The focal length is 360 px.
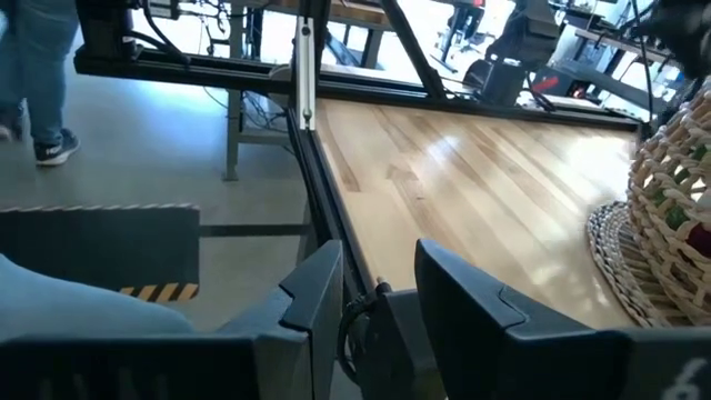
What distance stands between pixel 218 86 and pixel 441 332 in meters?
0.495

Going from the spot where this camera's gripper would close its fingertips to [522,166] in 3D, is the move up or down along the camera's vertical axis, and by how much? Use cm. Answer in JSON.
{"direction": "up", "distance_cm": 6.5}

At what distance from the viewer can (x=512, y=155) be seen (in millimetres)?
517

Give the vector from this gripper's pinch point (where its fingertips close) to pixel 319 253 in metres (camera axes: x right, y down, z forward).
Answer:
(-0.019, -0.005, -0.015)

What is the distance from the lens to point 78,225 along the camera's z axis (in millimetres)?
1280

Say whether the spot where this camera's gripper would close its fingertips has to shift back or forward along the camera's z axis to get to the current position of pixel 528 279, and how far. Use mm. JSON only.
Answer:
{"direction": "forward", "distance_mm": 191}

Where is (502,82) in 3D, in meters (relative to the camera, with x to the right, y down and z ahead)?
(0.259, -0.204, 0.625)

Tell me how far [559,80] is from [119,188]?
3.537 m

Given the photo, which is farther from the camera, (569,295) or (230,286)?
(230,286)

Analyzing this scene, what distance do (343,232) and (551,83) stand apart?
3.741m

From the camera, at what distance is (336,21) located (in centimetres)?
141.8

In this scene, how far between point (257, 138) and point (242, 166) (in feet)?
0.754

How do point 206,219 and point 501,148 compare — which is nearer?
point 501,148

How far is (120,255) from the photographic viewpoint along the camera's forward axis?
1.220 m

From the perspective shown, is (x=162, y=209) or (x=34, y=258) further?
(x=162, y=209)

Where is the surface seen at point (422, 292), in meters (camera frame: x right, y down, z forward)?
(0.019, 0.025, 0.098)

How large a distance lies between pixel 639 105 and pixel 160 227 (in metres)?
3.532

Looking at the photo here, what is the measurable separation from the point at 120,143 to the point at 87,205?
492 mm

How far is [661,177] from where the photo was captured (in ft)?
0.986

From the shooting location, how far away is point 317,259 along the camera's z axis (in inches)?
3.57

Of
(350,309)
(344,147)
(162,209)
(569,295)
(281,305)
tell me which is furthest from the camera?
(162,209)

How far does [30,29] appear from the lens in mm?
1258

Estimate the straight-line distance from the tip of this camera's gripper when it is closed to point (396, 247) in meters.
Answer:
0.191

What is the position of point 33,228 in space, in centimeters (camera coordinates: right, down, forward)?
(-109.5, 9.7, 122.9)

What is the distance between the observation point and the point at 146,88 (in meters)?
2.328

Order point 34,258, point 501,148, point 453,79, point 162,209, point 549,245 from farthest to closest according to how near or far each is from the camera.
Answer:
point 162,209, point 34,258, point 453,79, point 501,148, point 549,245

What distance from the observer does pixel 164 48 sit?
470mm
